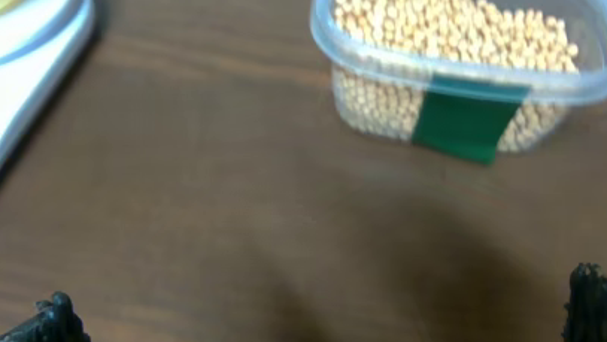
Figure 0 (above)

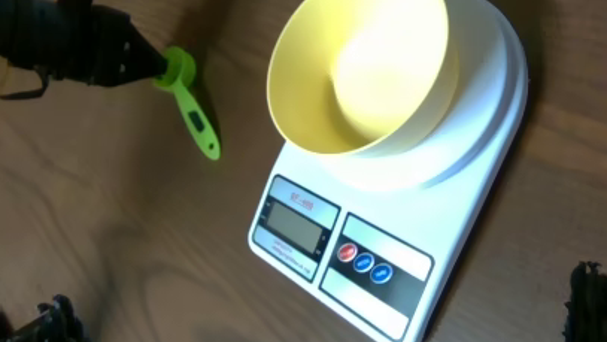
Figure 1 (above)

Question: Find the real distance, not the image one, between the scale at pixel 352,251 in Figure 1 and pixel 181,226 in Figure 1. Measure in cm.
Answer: 20.2 cm.

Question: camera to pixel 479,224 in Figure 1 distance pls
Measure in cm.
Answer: 28.6 cm.

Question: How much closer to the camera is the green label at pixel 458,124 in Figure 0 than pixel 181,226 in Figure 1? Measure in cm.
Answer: 19.7 cm.

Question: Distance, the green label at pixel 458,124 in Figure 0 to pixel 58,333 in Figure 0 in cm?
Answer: 21.5 cm.

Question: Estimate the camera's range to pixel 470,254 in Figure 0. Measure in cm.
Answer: 24.4 cm.

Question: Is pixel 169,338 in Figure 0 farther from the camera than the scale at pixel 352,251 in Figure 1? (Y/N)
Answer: N.

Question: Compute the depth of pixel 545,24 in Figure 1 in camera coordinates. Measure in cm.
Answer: 29.4 cm.

